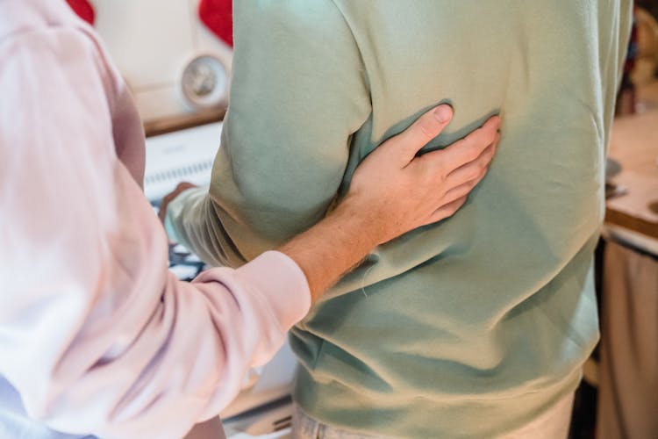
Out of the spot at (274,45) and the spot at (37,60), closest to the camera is the spot at (37,60).
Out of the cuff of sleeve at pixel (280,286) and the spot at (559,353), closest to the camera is the cuff of sleeve at pixel (280,286).
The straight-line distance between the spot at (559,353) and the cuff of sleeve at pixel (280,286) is 54.9 centimeters.
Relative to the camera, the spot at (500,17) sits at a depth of 118.1 centimeters.
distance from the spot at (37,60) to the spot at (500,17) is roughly 54.0 centimeters
